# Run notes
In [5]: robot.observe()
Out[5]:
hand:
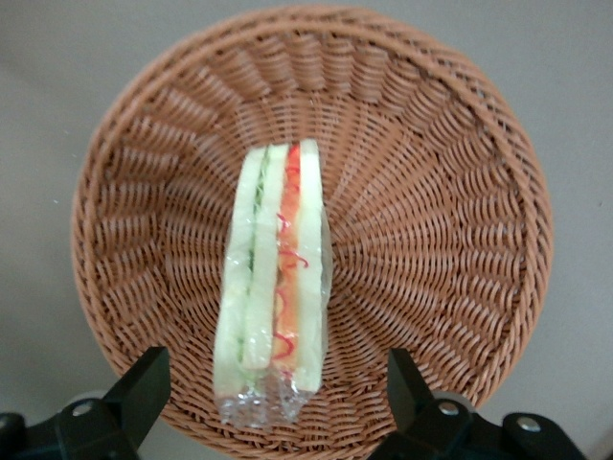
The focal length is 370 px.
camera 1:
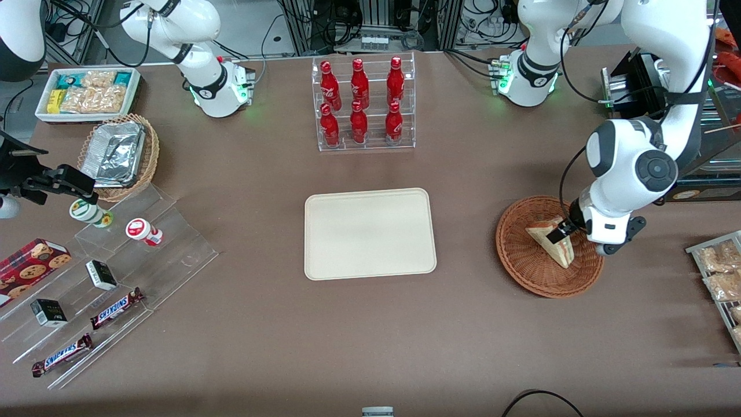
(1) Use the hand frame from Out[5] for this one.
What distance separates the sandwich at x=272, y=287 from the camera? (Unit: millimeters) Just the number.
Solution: 181
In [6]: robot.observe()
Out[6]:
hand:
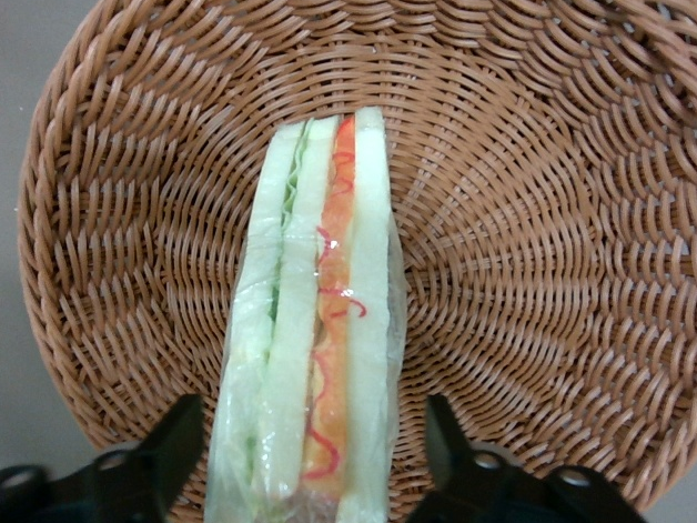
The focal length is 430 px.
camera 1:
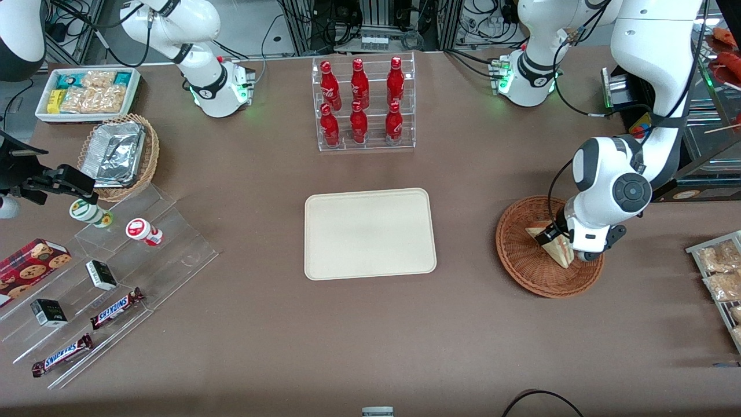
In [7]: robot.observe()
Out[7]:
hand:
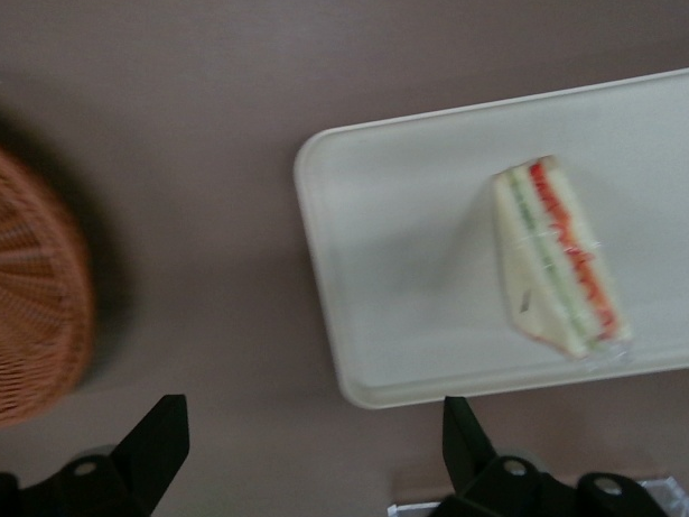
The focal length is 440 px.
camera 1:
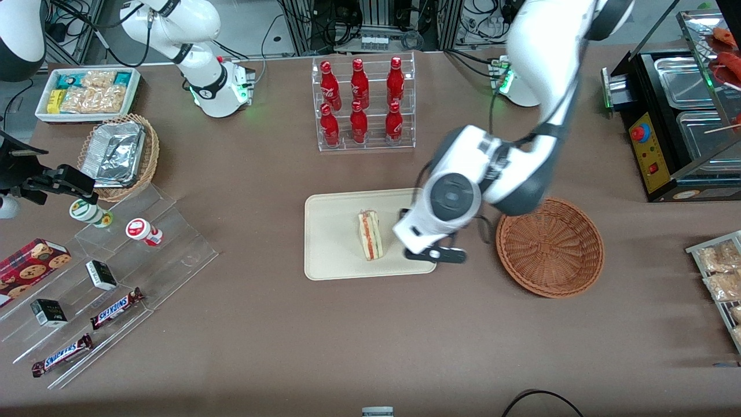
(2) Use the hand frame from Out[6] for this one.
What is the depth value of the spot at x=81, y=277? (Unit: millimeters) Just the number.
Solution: 193
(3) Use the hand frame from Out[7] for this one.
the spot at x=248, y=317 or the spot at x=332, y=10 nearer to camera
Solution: spot at x=332, y=10
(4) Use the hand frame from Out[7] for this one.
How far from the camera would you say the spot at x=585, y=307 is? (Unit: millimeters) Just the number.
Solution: 274
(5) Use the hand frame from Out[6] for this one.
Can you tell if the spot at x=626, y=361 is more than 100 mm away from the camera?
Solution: yes
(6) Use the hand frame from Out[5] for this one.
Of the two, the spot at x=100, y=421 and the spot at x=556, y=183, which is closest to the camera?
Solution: spot at x=100, y=421
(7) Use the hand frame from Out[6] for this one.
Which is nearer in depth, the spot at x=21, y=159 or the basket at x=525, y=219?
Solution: basket at x=525, y=219
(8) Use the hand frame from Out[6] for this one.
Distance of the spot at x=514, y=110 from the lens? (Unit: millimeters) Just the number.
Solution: 187
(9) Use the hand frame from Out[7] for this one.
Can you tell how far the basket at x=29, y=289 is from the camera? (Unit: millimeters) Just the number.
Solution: 374
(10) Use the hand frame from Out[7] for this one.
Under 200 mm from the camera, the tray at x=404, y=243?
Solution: no
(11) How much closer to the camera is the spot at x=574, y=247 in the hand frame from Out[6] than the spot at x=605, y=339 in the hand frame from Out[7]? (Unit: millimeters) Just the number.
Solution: 71
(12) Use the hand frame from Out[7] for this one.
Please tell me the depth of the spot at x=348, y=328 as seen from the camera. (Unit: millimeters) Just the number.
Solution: 398
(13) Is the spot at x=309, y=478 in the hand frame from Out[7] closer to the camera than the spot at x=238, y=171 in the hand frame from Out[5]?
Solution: no
